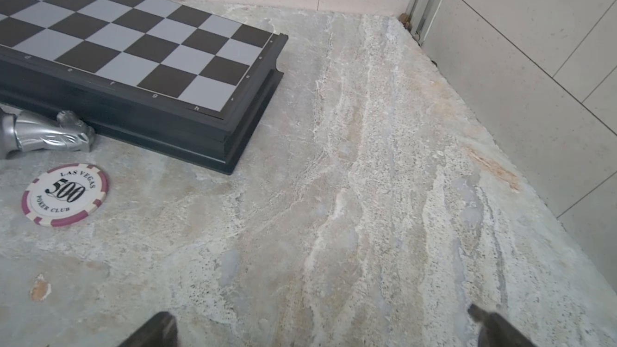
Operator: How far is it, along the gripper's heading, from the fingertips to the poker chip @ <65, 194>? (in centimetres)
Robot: 9.1 centimetres.
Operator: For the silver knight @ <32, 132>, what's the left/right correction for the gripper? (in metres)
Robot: 0.170 metres left.
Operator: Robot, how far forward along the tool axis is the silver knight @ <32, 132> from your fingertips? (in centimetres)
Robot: 11.2 centimetres.
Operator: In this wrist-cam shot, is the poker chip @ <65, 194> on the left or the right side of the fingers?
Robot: Left.
